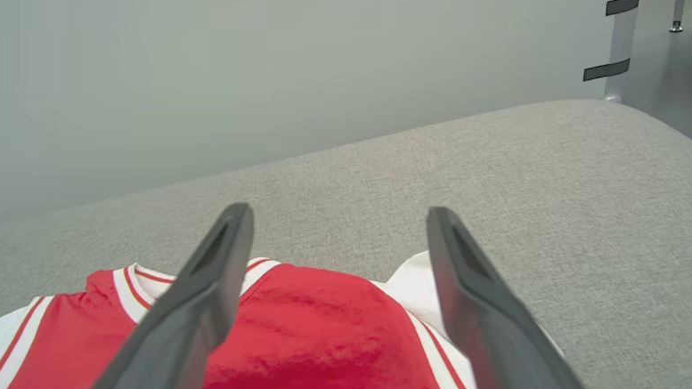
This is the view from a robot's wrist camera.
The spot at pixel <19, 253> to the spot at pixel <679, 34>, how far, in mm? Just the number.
1908
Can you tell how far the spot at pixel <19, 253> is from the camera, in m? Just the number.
0.420
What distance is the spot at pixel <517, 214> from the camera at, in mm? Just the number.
331
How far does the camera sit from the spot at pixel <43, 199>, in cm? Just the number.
74.9
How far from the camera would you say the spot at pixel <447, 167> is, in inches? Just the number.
15.7
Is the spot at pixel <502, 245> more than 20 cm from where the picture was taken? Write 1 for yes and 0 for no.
1
